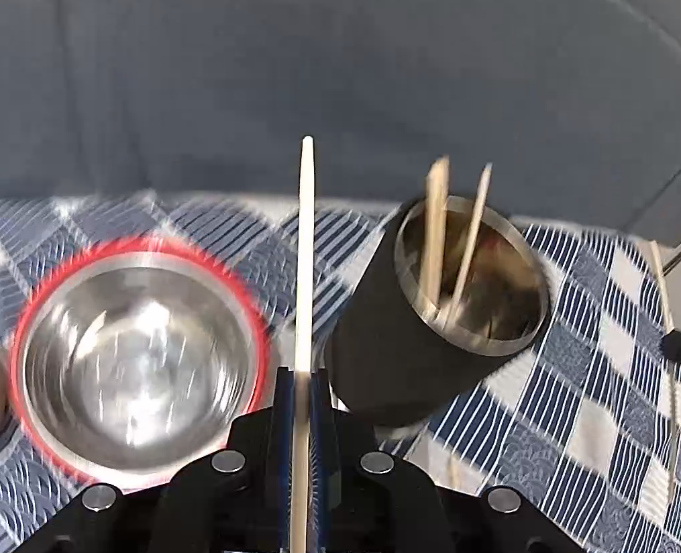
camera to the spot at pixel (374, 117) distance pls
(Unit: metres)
Around 0.348 metres

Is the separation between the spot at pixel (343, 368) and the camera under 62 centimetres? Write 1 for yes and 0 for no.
1

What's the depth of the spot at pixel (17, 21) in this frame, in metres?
Around 0.192 metres

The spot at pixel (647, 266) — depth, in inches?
Around 22.1 inches

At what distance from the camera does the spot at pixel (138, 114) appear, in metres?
Around 0.297 metres

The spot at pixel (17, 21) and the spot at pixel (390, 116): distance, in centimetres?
Around 32.5 centimetres

